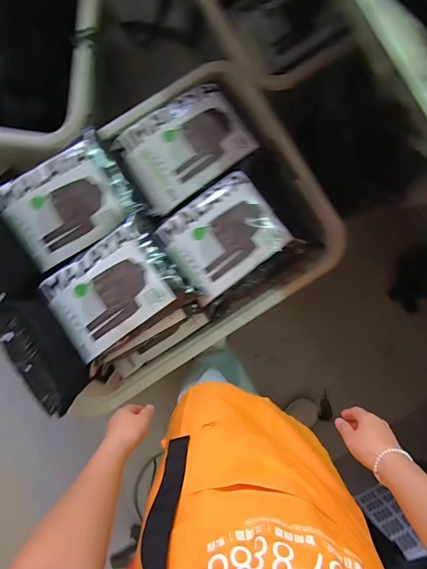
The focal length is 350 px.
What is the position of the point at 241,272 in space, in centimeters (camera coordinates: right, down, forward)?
(6.1, -2.7, 77.1)

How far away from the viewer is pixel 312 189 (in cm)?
86.3

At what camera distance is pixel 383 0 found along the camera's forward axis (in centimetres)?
44.3

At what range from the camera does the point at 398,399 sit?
1.344 metres

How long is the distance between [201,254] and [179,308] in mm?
137

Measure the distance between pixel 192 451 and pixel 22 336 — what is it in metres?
0.397

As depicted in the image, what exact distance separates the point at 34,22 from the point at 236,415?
39.82 inches

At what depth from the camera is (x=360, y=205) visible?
2.671 feet

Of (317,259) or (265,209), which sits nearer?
(265,209)

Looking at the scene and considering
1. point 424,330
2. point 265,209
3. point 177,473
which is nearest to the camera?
point 177,473

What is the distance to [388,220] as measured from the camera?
125.8cm

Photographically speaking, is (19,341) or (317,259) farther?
(317,259)

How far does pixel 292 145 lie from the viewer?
2.812 feet

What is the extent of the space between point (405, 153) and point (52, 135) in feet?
2.570

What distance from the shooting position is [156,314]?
75.8 centimetres

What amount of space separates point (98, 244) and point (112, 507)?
540 mm

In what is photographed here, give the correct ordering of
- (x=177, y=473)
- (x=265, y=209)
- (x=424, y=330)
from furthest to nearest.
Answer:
(x=424, y=330) > (x=265, y=209) > (x=177, y=473)

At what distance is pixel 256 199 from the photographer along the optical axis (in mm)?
766

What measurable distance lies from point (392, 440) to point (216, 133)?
689 millimetres

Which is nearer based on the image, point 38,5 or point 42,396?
point 42,396

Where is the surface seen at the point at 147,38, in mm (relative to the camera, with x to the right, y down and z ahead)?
(-234, -870, 1233)

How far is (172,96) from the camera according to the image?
82.6 centimetres

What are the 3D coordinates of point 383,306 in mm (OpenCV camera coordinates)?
(658, 84, 1346)
